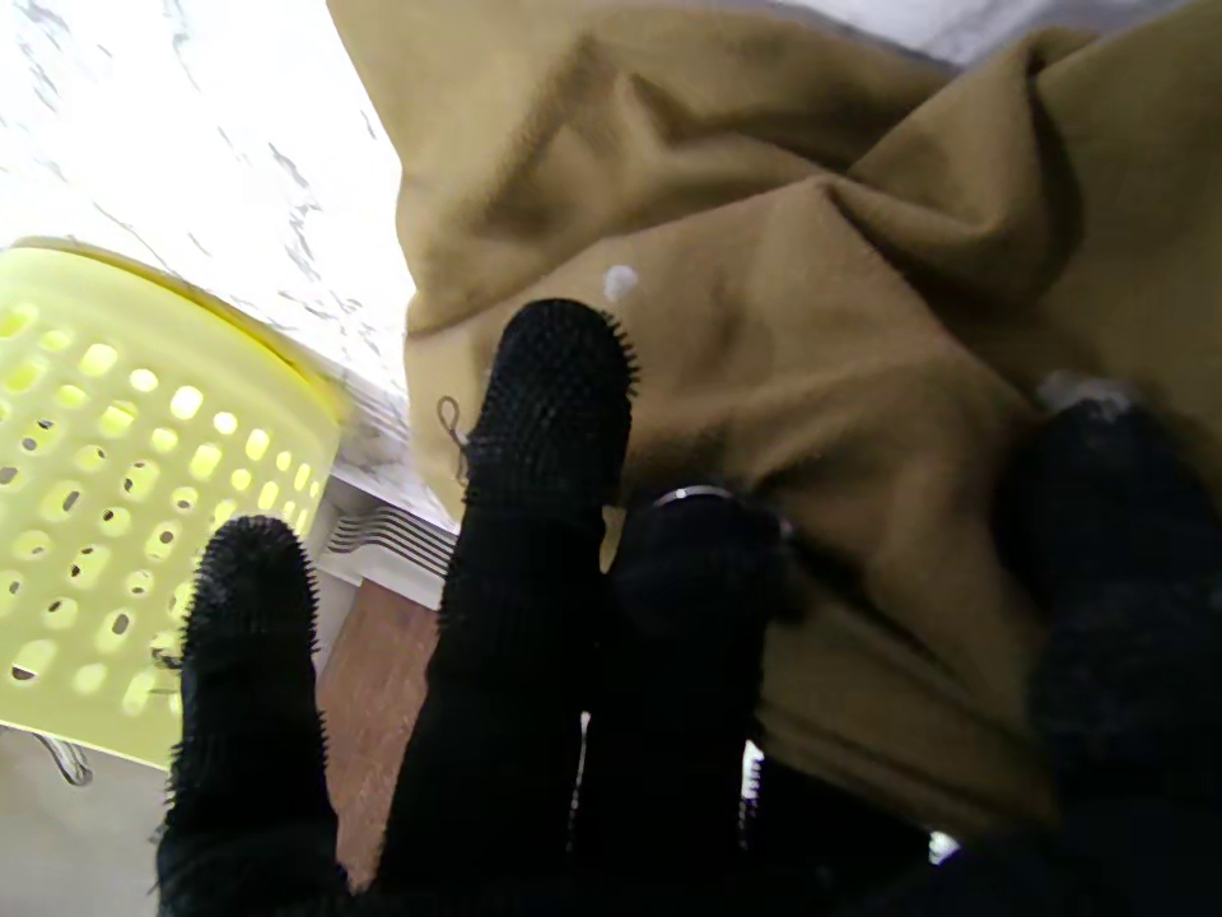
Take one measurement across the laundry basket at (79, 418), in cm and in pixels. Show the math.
Real size ≈ 17.7 cm
Opposite edges: (8, 724), (123, 260)
Size in pixels = √((123 - 8)² + (724 - 260)²) = 478 px
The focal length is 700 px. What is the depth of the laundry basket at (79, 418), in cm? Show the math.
Depth = focal length × real size / size in pixels = 700 × 17.7 / 478 = 25.9 cm
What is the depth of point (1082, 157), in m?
0.088
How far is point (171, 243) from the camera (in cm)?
25.9
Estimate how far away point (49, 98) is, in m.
0.203
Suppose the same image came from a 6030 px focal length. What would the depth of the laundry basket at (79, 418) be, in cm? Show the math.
Depth = focal length × real size / size in pixels = 6030 × 17.7 / 478 = 223.3 cm
